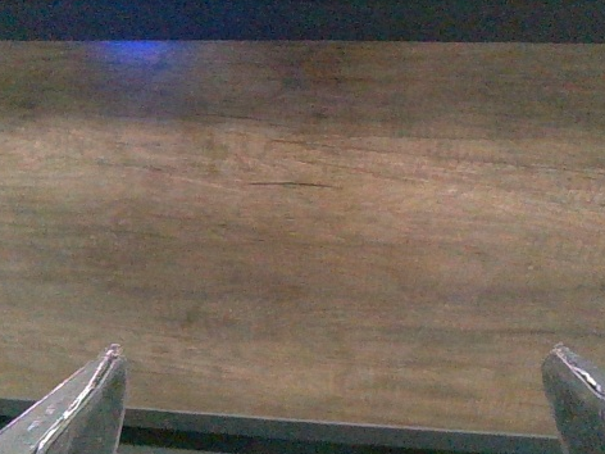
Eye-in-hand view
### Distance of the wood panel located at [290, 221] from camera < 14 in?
no

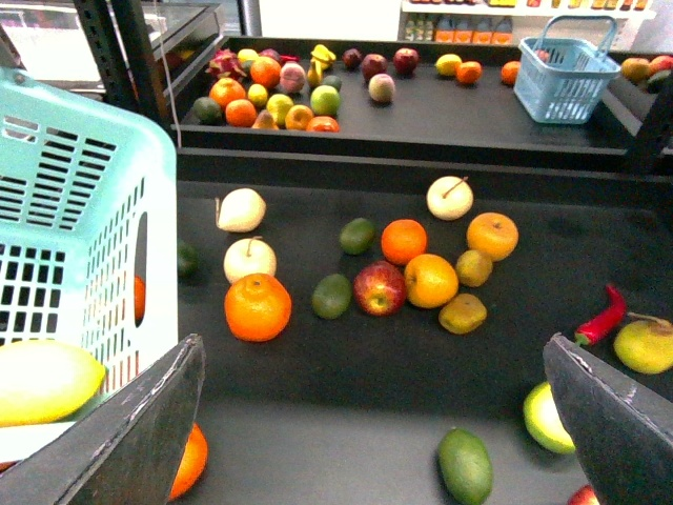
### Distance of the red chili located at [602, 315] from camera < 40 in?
yes

